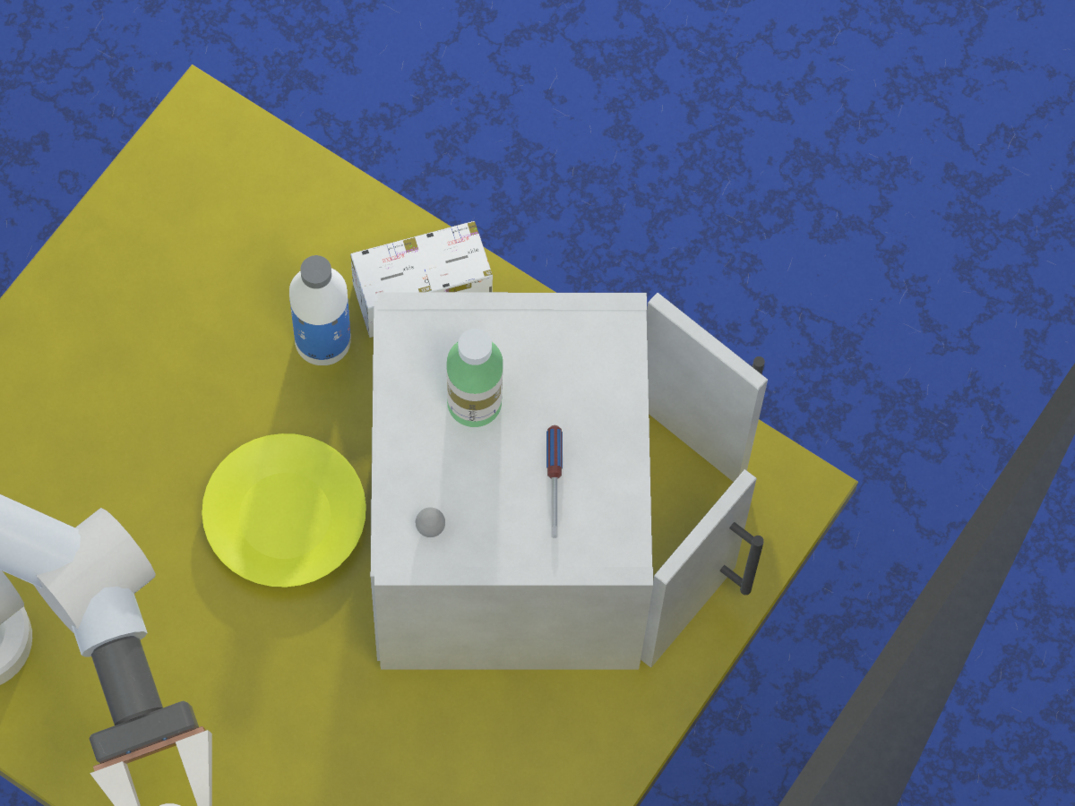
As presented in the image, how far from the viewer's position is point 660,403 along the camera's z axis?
10.489 ft

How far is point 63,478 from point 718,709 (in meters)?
1.160

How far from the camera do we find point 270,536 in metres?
3.184

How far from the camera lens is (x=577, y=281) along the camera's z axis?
4.295 m

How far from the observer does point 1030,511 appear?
9.650 ft

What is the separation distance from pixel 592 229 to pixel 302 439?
1.192m

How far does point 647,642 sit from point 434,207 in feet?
4.471

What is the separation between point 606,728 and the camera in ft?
10.238

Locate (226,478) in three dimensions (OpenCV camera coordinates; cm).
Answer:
(-31.1, 7.6, 319.3)

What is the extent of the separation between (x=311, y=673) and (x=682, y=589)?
1.286 feet

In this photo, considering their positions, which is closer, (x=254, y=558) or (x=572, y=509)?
(x=572, y=509)

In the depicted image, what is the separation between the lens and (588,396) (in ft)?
9.777

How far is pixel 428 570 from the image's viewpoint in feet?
9.550

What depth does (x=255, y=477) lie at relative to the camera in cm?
320.5

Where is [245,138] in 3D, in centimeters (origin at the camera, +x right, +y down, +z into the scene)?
(-30.6, -27.8, 335.6)

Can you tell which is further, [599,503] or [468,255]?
[468,255]

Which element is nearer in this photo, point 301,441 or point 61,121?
point 301,441
